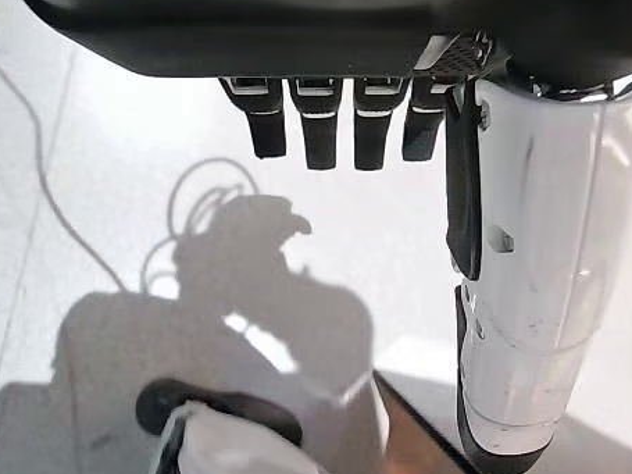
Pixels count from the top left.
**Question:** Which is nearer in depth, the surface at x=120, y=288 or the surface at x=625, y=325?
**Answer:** Pretty sure it's the surface at x=120, y=288.

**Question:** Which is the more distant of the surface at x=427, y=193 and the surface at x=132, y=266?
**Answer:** the surface at x=427, y=193

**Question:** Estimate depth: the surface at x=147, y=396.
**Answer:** Looks like 49.7 cm.

